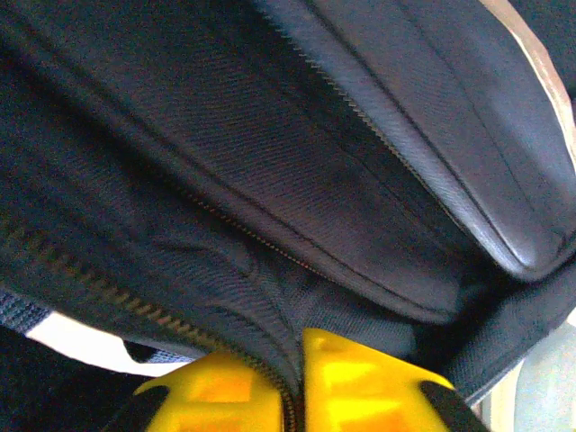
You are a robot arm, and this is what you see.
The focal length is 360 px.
Seen from the camera, the bag at <235, 175> lies at a depth of 8.4cm.
To reach the bag at <235, 175>, the hand has to go left.
To point straight at the bag at <235, 175>, the robot's hand shifts in its camera picture up.
